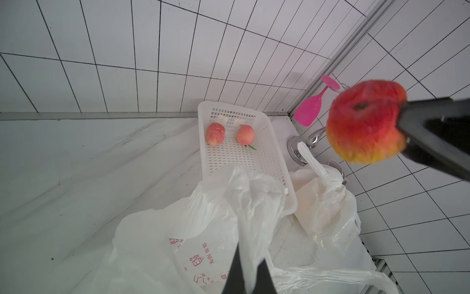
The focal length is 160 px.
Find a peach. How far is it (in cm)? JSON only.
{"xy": [216, 130], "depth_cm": 52.7}
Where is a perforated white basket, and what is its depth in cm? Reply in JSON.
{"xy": [263, 159], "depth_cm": 59.9}
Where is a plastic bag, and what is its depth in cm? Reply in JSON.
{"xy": [327, 215], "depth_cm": 47.0}
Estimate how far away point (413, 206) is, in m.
0.55
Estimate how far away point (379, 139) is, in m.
0.14
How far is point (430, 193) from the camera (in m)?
0.51
